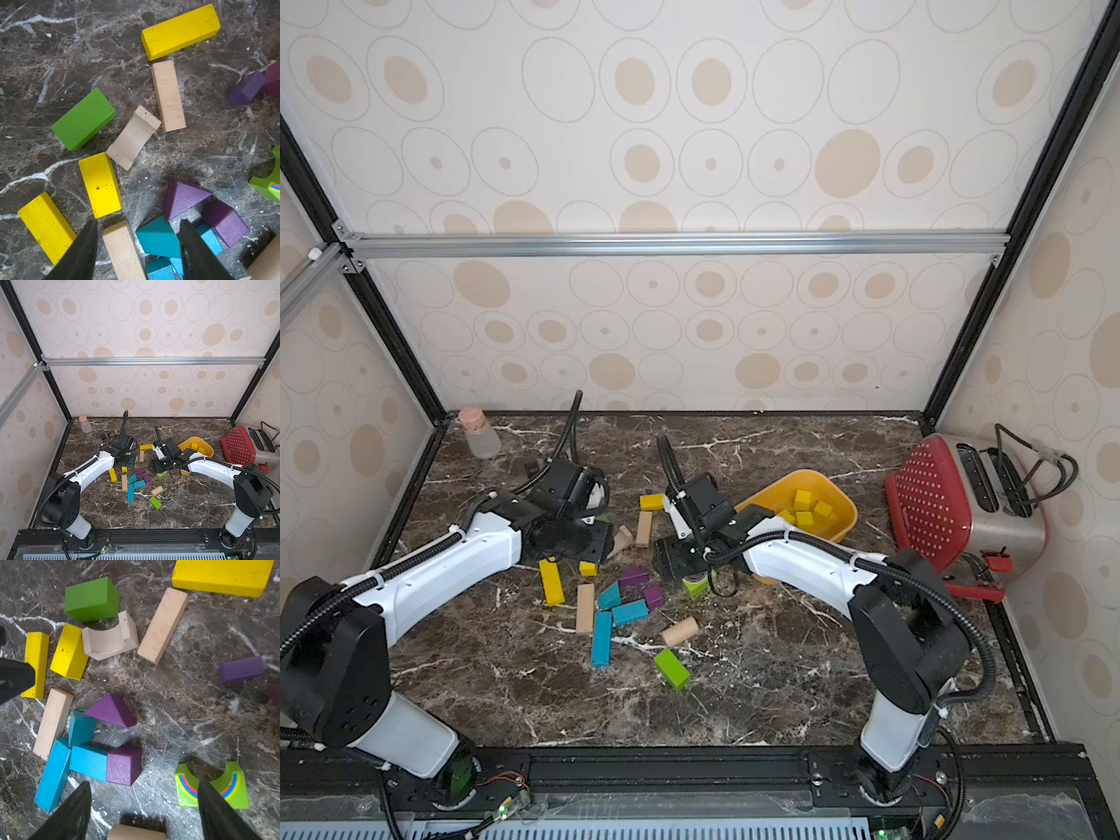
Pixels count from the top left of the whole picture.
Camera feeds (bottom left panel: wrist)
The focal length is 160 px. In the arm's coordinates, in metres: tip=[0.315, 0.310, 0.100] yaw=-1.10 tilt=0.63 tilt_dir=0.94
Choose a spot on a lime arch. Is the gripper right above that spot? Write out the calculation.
Lime arch: at (185, 791)
Where the gripper would land: (168, 754)
Offset right in the picture: about 0.020 m
Offset up in the picture: about -0.023 m
Picture right, in the arm's axes = (cos(yaw), sin(yaw)) = (cos(-1.10), sin(-1.10)) = (0.454, -0.891)
Picture up, in the arm's axes = (-sin(yaw), cos(yaw)) = (0.891, 0.454)
Move = offset right * picture right + offset up * picture up = 0.020 * (0.454, -0.891) + (-0.023) * (0.891, 0.454) = (-0.011, -0.028) m
Goal = tip + move = (0.315, 0.310) + (-0.011, -0.028) = (0.304, 0.282) m
Distance to move = sqrt((-0.011)^2 + (-0.028)^2) = 0.030 m
Lined up (within 0.02 m)? 0.030 >= 0.02, so no
